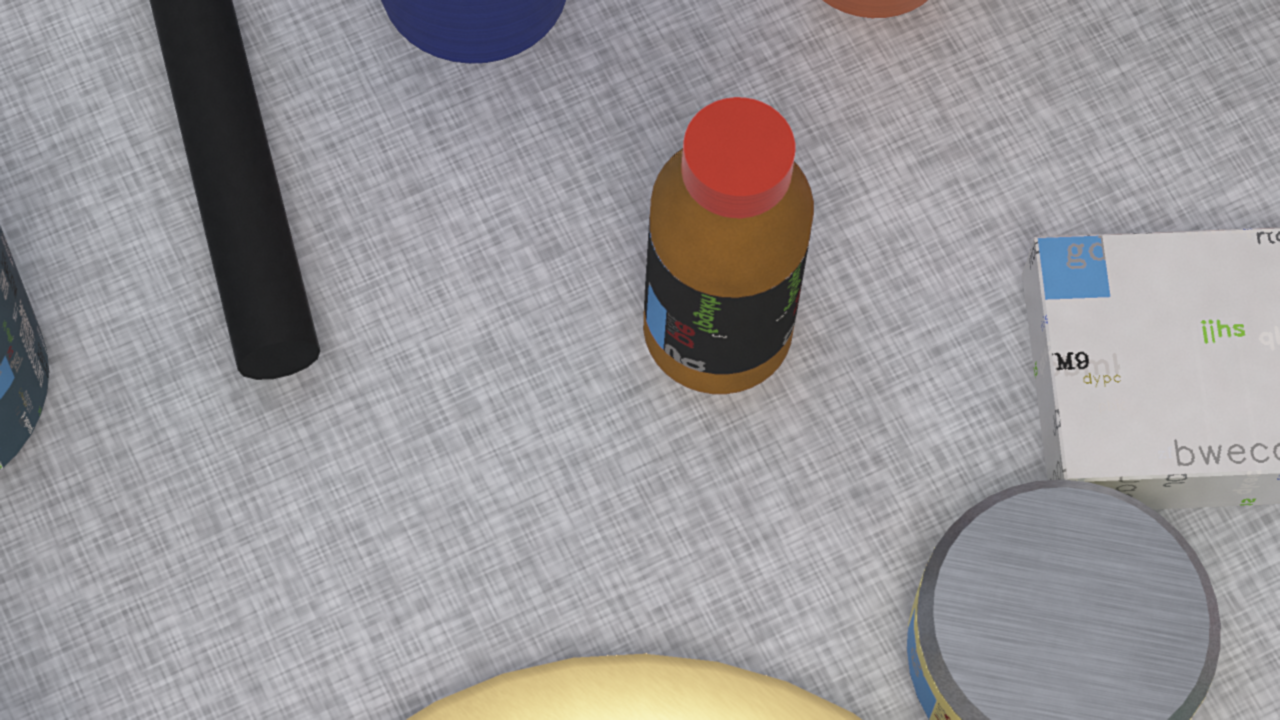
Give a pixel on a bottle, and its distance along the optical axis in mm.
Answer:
[727,249], 792 mm

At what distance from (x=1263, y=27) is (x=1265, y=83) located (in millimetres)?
21

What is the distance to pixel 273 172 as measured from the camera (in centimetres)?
87.9

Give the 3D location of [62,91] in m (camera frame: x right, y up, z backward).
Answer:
(-0.180, 0.084, -0.908)

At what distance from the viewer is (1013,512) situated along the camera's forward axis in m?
0.82

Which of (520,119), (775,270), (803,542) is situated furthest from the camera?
(520,119)

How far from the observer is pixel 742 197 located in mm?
771

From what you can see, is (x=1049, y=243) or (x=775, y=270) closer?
(x=775, y=270)

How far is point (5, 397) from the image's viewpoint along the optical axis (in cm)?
82.2

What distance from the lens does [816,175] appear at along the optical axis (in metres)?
0.90

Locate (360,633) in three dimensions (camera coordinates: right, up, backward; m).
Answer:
(-0.080, -0.079, -0.838)

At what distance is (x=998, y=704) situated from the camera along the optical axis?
797mm

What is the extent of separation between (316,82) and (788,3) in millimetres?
152

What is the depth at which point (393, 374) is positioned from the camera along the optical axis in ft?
2.86

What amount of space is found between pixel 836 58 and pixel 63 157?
0.24 meters

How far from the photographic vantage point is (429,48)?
0.91 metres

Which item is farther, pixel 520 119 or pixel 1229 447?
pixel 520 119

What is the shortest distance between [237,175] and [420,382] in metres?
0.08
